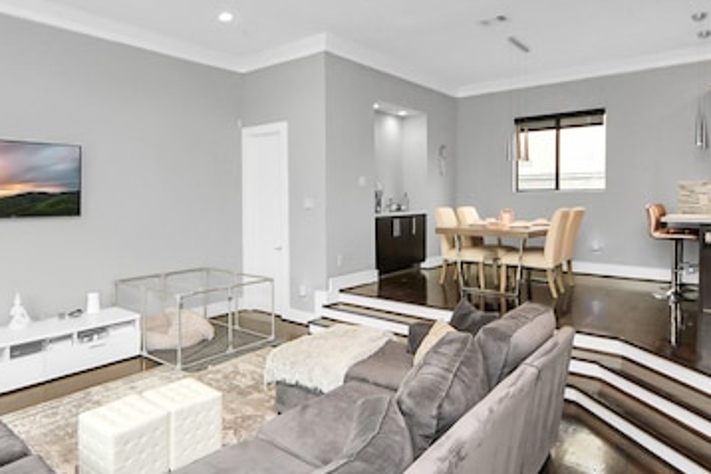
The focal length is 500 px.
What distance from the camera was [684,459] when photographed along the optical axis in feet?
10.5

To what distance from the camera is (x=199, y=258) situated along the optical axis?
5748 millimetres

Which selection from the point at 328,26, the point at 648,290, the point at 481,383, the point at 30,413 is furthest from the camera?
the point at 648,290

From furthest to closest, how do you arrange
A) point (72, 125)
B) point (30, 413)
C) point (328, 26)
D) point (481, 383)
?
point (328, 26), point (72, 125), point (30, 413), point (481, 383)

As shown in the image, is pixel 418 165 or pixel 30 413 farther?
pixel 418 165

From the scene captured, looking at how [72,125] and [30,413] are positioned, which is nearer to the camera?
[30,413]

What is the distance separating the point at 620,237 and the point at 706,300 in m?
2.23

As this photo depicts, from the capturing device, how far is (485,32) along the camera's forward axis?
5.72m

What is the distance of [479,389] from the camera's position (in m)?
2.21

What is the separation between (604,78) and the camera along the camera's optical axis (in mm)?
7359

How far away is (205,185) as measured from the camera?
575 centimetres

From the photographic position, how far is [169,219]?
537 centimetres

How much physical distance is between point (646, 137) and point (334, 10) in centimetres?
473

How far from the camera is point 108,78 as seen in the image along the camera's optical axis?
15.2 ft

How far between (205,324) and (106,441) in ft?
9.11

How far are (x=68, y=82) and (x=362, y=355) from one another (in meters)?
3.68

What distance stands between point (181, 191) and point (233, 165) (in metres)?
0.85

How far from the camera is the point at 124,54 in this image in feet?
15.6

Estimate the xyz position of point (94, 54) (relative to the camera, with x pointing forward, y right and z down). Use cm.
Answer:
(449, -260, -182)

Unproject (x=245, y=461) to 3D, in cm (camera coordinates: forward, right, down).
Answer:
(212, -48, 94)

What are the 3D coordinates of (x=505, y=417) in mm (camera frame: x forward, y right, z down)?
(2156, 560, 701)

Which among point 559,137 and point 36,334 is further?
point 559,137

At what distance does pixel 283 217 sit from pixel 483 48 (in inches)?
127
